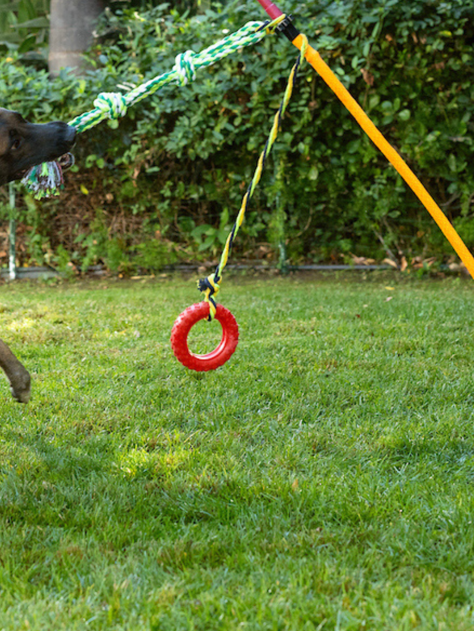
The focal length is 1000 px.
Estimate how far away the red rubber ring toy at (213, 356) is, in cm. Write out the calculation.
Edges: (204, 300), (204, 371)
Real size ≈ 29.6 cm
Size in the image = 371 − 300 = 71 px
Depth = focal length × real size / size in the image = 1000 × 29.6 / 71 = 416.9 cm
